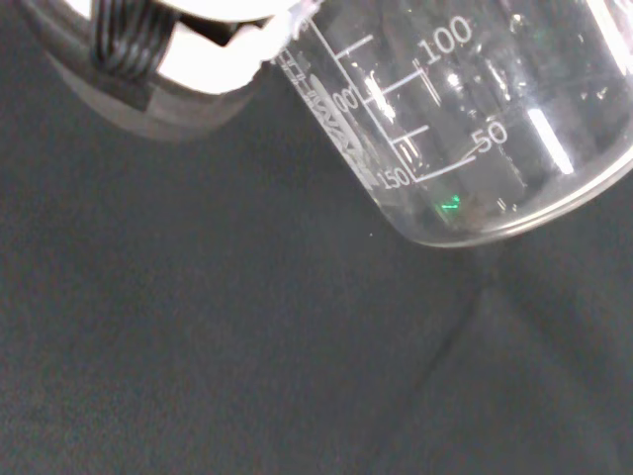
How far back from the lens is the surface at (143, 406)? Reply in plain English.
By my estimate, the surface at (143, 406) is 0.248m from the camera.
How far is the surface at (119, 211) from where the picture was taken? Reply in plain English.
By my estimate, the surface at (119, 211) is 0.240m from the camera.
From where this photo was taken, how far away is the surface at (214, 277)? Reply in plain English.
From the lens, the surface at (214, 277) is about 0.262m away.
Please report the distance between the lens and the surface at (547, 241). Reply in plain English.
The surface at (547, 241) sits 0.380m from the camera.
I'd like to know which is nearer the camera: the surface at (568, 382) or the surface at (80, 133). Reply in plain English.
Checking the surface at (568, 382) against the surface at (80, 133), the one with less depth is the surface at (80, 133).
